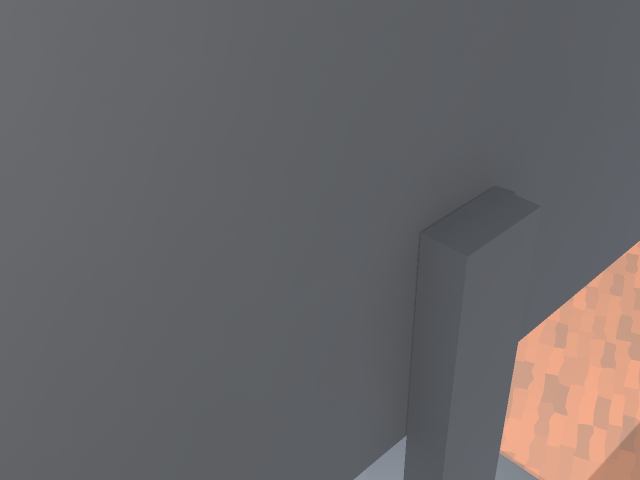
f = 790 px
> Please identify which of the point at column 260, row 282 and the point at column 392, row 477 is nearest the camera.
the point at column 260, row 282
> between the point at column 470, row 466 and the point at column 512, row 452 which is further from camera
the point at column 512, row 452
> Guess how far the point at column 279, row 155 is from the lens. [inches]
10.3 in
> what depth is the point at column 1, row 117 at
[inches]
7.4 in
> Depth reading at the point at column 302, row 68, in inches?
10.0 in
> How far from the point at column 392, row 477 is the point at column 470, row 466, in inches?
5.9 in
